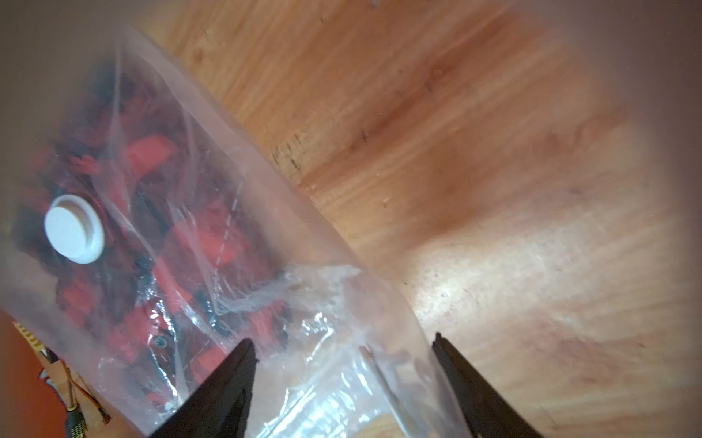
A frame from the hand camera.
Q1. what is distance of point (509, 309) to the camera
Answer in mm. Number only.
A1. 130

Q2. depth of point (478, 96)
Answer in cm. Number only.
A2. 11.3

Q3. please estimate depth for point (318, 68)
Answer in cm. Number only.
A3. 14.0

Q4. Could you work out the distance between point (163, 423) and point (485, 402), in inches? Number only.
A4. 3.2

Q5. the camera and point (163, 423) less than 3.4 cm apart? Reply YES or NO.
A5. NO

